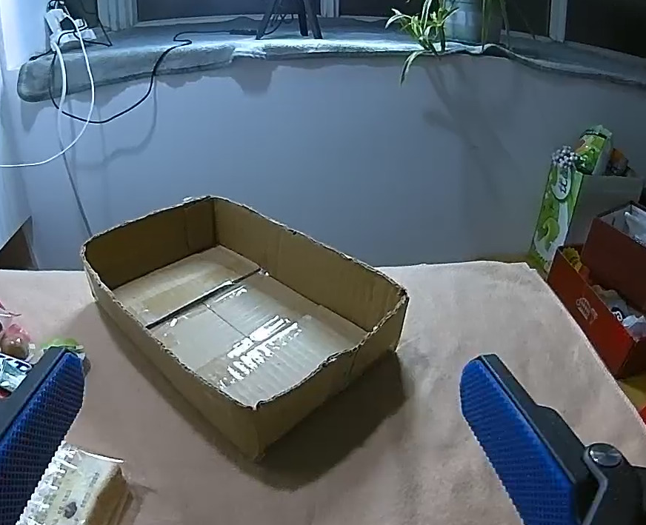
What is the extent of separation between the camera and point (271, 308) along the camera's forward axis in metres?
0.42

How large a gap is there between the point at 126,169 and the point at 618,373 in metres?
0.97

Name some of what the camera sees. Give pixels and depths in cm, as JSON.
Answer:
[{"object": "open box", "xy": [248, 317], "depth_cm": 40.6}]

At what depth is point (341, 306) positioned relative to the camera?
0.41 meters

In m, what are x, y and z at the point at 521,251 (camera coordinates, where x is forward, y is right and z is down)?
(0.989, 0.460, -0.018)

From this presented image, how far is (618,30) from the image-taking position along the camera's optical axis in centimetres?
142.0

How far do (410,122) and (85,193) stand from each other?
64.4cm

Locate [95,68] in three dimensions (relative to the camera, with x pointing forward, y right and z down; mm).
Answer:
(680, -397, -340)

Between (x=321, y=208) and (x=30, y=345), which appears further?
(x=321, y=208)

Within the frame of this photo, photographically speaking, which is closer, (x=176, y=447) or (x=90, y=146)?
(x=176, y=447)

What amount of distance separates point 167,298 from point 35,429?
0.35 m

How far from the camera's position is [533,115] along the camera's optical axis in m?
0.81

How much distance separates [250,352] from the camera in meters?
0.37

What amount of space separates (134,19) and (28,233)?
0.89 m

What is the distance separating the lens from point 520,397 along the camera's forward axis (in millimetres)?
92

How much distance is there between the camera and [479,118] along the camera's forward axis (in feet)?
2.65

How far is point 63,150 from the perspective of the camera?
756 mm

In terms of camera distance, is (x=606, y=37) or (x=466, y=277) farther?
(x=606, y=37)
